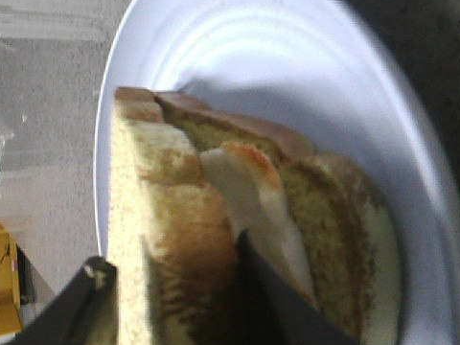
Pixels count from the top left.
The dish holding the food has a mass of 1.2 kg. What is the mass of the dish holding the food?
1.2 kg
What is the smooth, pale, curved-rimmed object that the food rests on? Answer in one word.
Plate
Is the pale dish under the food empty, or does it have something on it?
It has food on it.
How far apart sideways are the gripper tips and the bread @ (x=148, y=230), and in what direction in cm? Format: JSON Positive means left.
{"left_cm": 0.6}
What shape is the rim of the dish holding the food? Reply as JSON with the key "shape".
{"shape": "round"}
